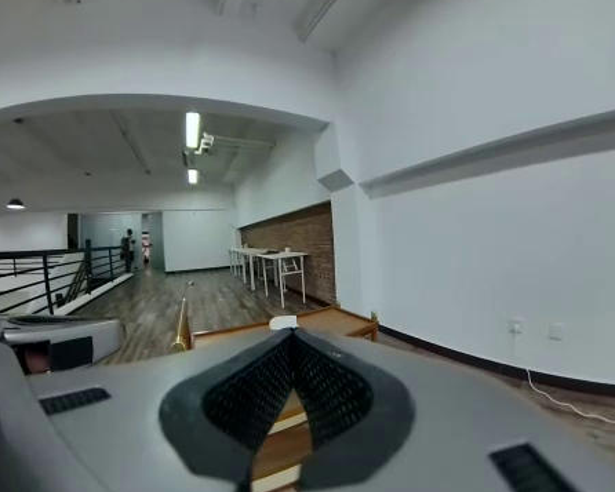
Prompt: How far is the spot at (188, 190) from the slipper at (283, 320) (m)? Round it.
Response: 6.2 m.

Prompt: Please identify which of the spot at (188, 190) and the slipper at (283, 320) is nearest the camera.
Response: The slipper at (283, 320).

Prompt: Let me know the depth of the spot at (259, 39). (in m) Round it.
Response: 1.4 m.

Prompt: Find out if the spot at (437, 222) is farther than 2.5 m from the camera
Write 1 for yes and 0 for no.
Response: 0

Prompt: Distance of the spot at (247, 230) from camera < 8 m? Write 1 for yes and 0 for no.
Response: 1

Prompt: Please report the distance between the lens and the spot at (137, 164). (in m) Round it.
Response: 4.4 m.

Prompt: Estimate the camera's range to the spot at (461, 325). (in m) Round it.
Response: 1.3 m.

